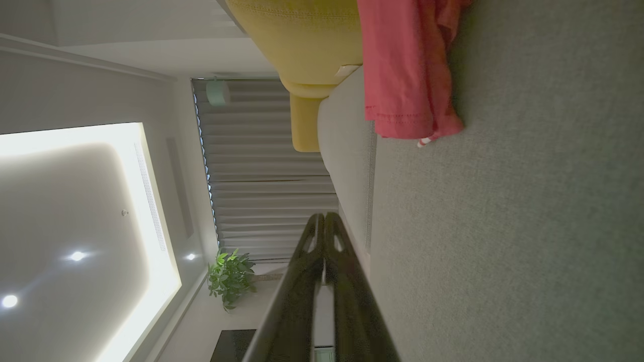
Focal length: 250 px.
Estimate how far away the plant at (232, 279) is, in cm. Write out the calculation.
Real size ≈ 65.7 cm
Endpoints: (216, 258), (244, 294)
Size in the image = √((244 - 216)² + (294 - 258)²) = 46 px
Distance = focal length · real size / size in the image = 250 · 65.7 / 46 = 357.1 cm
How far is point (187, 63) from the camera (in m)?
2.442
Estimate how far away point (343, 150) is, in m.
0.877
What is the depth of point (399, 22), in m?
0.162
